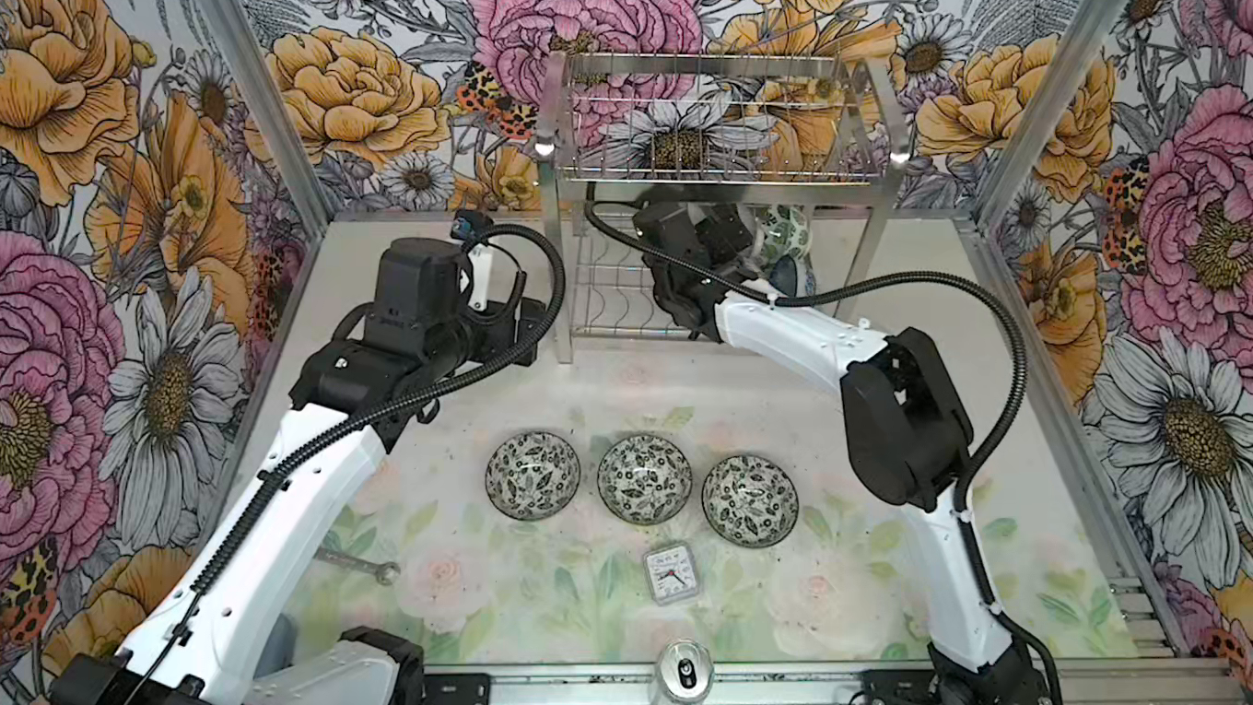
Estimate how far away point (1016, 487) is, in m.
0.93
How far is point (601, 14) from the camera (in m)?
0.98
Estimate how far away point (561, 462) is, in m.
0.91
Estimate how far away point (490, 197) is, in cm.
124.1
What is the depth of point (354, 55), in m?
1.02
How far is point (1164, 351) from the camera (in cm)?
88.4
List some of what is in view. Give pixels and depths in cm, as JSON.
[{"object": "green leaf pattern bowl", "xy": [779, 228], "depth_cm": 114.1}]
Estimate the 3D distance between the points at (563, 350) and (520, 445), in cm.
16.9
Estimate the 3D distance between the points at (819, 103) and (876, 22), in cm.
14.1
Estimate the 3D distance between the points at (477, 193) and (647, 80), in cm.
37.1
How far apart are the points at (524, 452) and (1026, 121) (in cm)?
93.3
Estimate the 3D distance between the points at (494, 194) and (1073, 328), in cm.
95.3
